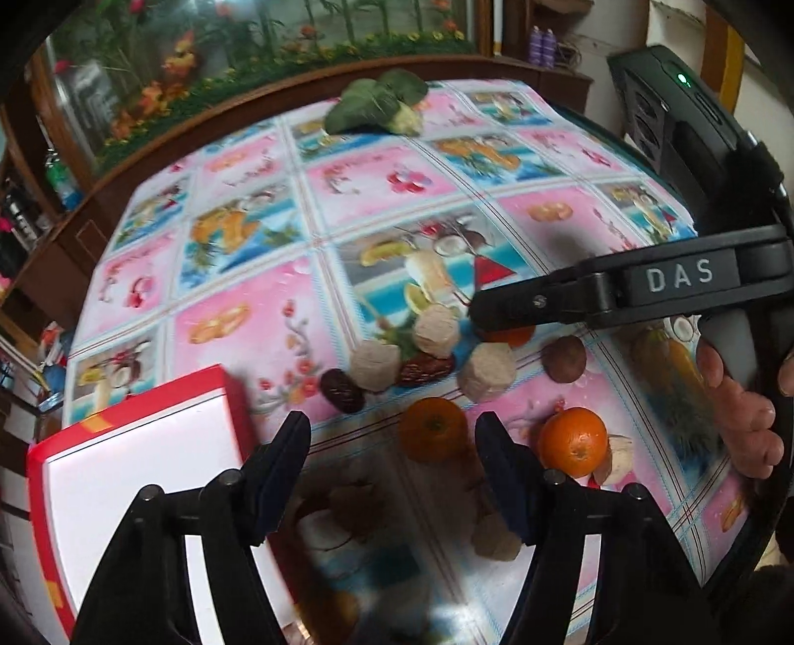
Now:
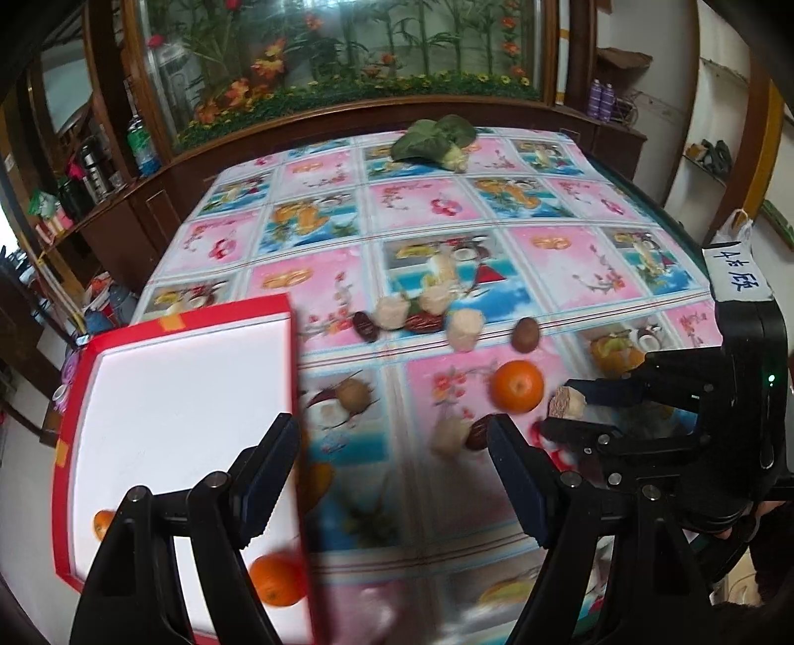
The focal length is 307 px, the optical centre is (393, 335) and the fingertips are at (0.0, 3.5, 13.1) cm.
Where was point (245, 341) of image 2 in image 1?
[181, 431]
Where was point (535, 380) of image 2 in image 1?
[597, 433]
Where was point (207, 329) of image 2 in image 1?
[134, 423]
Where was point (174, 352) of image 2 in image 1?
[111, 454]
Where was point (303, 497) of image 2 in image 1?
[331, 631]
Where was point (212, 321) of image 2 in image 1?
[137, 414]
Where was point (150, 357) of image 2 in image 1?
[90, 462]
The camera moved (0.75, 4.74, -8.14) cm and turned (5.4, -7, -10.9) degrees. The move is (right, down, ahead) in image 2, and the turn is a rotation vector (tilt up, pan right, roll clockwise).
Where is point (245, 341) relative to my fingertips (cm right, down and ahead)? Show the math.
In image 1: (181, 431)
Lens distortion: too large to triangulate
Depth ≈ 24.0 cm
Right of the camera ≈ -12.7 cm
Down from the camera ≈ 0.5 cm
From the fingertips = (right, down, depth) - fingertips = (-12.7, 0.5, 24.0) - (0.0, 3.5, 13.1) = (-12.7, -3.0, 10.9) cm
Would the fingertips close on that exact spot? no
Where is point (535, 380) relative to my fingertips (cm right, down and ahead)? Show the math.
In image 1: (597, 433)
Lens distortion: too large to triangulate
Depth ≈ 17.7 cm
Right of the camera ≈ 8.9 cm
Down from the camera ≈ 2.8 cm
From the fingertips = (right, down, depth) - fingertips = (8.9, 2.8, 17.7) - (0.0, 3.5, 13.1) = (8.9, -0.7, 4.6) cm
Would the fingertips close on that exact spot? no
